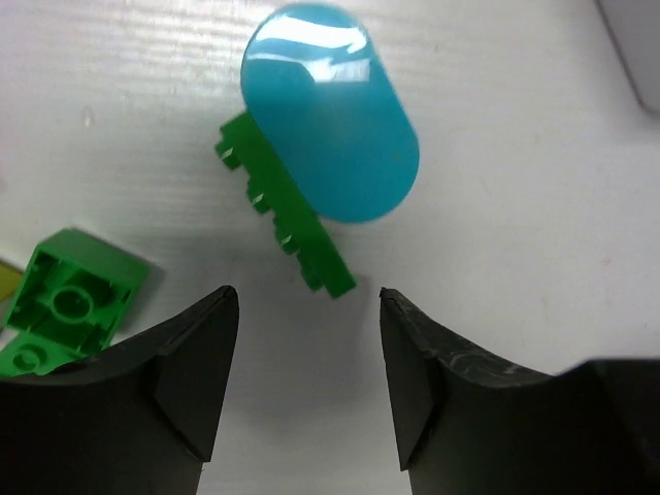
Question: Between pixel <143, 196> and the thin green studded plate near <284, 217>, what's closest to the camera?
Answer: The thin green studded plate near <284, 217>.

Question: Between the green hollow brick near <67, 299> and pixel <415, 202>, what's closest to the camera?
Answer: The green hollow brick near <67, 299>.

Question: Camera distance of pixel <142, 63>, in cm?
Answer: 13.0 centimeters.

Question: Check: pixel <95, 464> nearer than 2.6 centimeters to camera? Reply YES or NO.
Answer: NO.

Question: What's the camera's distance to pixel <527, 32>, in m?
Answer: 0.144 meters.

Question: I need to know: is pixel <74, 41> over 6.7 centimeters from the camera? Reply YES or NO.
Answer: YES.

